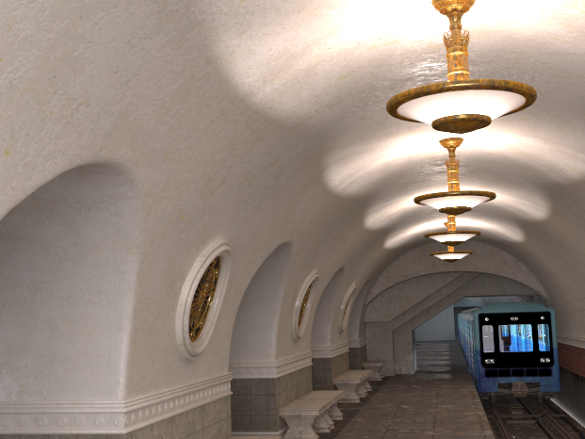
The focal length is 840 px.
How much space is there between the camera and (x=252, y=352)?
12.6 m

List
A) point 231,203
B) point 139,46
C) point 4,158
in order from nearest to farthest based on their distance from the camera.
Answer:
point 4,158, point 139,46, point 231,203

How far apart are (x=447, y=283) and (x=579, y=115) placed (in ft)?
57.0

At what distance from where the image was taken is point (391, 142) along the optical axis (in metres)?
10.1

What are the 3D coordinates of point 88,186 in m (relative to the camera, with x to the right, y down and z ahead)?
(-1.43, -0.23, 5.82)

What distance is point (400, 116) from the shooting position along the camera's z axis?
5945mm

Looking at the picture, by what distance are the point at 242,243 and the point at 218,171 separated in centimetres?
215

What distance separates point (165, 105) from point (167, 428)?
3452 millimetres

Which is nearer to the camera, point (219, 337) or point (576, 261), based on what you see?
point (219, 337)

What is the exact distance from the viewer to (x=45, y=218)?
6231 millimetres

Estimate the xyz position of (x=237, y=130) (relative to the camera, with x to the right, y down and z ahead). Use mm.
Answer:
(-440, -716, 6694)

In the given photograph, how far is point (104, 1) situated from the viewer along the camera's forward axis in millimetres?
3992

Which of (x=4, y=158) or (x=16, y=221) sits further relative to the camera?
(x=16, y=221)

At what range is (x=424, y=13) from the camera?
238 inches

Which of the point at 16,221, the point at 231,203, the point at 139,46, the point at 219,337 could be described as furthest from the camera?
the point at 219,337

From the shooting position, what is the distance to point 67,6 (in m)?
3.81

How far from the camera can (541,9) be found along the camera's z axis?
596cm

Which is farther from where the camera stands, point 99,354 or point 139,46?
point 99,354

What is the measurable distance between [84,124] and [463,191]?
6.18m

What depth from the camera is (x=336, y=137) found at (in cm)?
874

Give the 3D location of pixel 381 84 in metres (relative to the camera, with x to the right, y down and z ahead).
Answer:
(0.81, -1.23, 7.59)

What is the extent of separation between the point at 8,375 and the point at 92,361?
2.43 feet

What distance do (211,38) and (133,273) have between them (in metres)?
2.23
